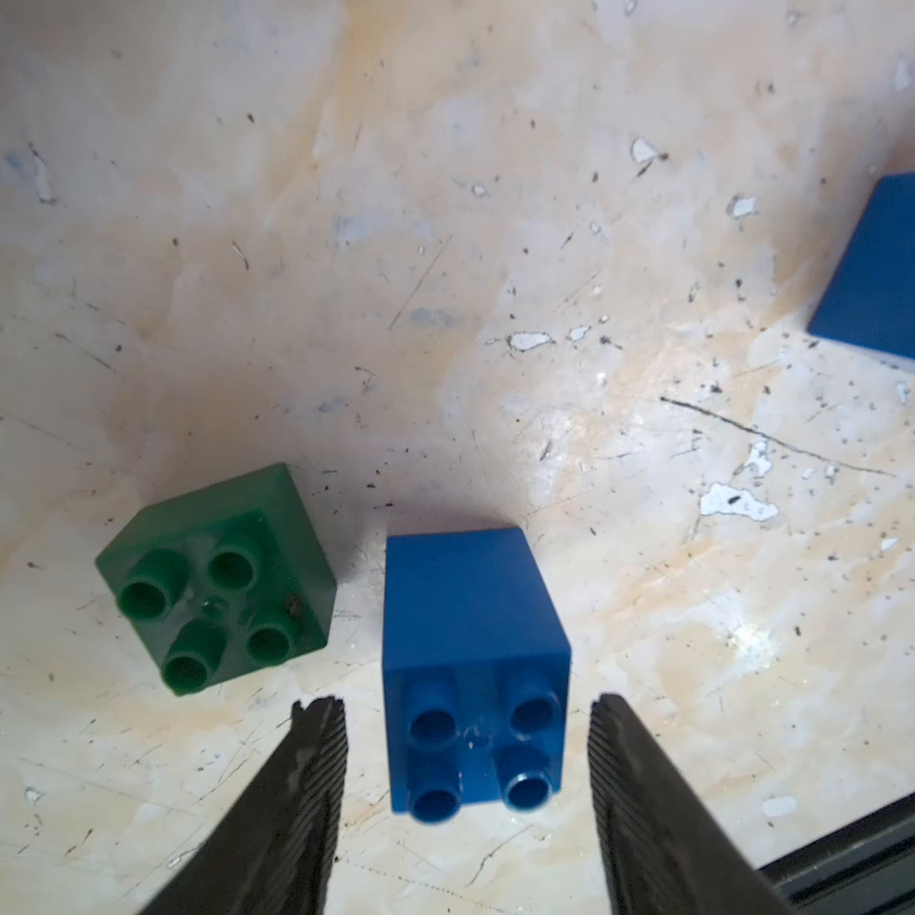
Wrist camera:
Ignore everything else; how wide is the blue square brick at [476, 634], in meters? A rough figure will do. Return JSON.
=> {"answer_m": 0.03}
Could you tell me how far apart the blue square brick at [476, 634] and the dark green square brick at [217, 578] really are, in meters? A rough figure will do. Return JSON.
=> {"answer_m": 0.05}
